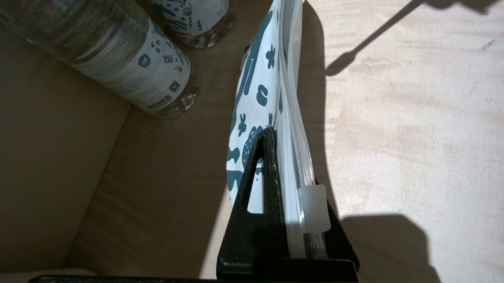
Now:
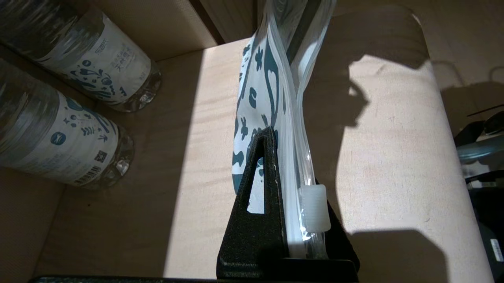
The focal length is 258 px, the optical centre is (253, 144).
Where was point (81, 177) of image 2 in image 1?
[154, 103]
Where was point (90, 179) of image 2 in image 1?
[160, 106]
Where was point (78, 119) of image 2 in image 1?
[162, 45]
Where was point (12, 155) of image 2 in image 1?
[105, 69]
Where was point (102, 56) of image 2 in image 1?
out of view
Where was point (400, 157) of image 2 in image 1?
[488, 140]
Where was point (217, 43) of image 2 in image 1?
out of view
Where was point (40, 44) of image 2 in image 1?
out of view
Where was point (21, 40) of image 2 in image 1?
out of view
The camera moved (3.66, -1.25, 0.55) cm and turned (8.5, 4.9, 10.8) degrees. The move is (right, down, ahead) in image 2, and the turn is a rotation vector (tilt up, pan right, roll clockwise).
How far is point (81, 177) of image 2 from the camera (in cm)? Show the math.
In image 1: (154, 103)
Lens distortion: small
Without the rotation = (154, 103) rotated by (-8.5, -4.9, -10.8) degrees = (126, 163)
Shift in x = 126 - 81 = 45 px
Pixels from centre = 126 - 253 = -127 px
Depth = (focal length × move right - pixels from centre × move ahead) / shift = (258 × 3.66 - (-127) × 0.55) / 45 = (944.28 - (-69.85)) / 45 = 1014.13 / 45 = 22.5 cm
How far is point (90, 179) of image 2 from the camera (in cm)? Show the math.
In image 1: (160, 106)
Lens distortion: small
Without the rotation = (160, 106) rotated by (-8.5, -4.9, -10.8) degrees = (133, 164)
Shift in x = 133 - 90 = 43 px
Pixels from centre = 133 - 253 = -120 px
Depth = (focal length × move right - pixels from centre × move ahead) / shift = (258 × 3.66 - (-120) × 0.55) / 43 = (944.28 - (-66)) / 43 = 1010.28 / 43 = 23.5 cm
